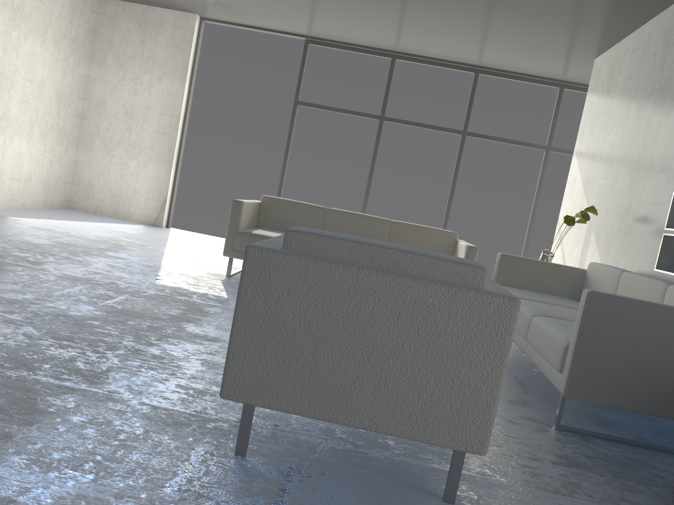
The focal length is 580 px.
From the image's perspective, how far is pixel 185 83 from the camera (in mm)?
6761

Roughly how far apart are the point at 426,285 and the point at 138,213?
601 centimetres

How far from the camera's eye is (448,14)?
5.11m

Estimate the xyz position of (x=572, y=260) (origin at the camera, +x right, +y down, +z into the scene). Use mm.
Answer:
(2036, 71, 5037)

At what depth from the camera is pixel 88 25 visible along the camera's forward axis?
6.69 m

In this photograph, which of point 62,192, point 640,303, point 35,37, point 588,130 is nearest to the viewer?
point 640,303

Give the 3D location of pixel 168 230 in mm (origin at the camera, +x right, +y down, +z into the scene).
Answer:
(-1957, -257, 6793)

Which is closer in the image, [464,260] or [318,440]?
[464,260]

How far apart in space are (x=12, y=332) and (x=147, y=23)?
213 inches

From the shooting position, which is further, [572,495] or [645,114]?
[645,114]

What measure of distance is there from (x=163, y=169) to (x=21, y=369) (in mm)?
5202

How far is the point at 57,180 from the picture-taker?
22.0 ft

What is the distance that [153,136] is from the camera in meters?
6.84

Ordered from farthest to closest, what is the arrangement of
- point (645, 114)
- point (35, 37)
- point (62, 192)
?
point (62, 192)
point (35, 37)
point (645, 114)

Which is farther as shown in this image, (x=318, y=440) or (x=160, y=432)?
(x=318, y=440)

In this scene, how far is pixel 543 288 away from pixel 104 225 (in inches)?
173

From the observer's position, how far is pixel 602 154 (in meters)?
4.83

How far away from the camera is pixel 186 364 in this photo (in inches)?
91.1

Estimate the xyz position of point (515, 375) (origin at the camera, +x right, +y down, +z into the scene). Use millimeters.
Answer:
(962, 664, 3142)

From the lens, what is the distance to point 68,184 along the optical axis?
6943 millimetres

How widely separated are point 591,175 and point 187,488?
15.0ft

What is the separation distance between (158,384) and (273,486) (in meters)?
0.72

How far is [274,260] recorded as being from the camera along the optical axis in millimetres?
1569
